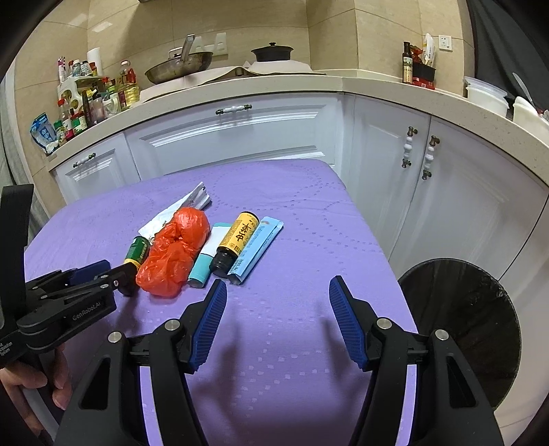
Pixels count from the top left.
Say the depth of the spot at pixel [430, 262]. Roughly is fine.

26 centimeters

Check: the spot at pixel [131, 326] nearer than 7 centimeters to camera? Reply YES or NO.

NO

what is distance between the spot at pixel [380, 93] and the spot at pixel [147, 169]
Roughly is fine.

80 centimeters

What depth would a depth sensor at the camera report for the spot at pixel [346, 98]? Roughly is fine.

64 centimeters

